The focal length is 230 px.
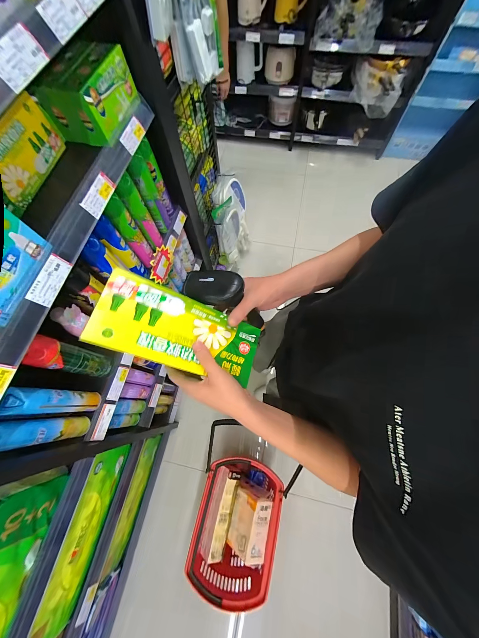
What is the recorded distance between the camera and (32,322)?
0.40m

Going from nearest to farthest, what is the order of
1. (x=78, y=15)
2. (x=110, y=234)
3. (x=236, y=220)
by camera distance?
(x=78, y=15), (x=110, y=234), (x=236, y=220)

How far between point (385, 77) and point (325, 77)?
392mm

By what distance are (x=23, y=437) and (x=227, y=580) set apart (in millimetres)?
1025

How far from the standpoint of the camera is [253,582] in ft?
2.93

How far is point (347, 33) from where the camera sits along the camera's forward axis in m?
1.39

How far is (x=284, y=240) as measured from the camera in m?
1.79

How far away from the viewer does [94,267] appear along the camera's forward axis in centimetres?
57.5

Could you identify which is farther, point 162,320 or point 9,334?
point 9,334

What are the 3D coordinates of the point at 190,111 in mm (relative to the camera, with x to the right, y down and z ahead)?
(-182, -777, 847)

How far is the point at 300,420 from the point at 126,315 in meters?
0.31

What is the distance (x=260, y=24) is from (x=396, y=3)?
805 millimetres

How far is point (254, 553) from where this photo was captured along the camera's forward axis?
0.84 metres

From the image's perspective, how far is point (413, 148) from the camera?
1861 mm

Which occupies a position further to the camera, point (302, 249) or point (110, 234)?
point (302, 249)

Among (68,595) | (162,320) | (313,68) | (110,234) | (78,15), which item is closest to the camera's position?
(162,320)

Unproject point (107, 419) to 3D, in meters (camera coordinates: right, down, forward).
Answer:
(-0.380, 0.289, 0.653)

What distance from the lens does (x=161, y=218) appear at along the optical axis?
0.81m

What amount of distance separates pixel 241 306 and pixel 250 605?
1100 millimetres

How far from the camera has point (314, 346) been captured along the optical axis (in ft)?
1.21

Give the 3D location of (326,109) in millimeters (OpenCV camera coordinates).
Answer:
(694, -1682, 1814)

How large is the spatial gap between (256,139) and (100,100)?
2.00 meters

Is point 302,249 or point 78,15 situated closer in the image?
point 78,15
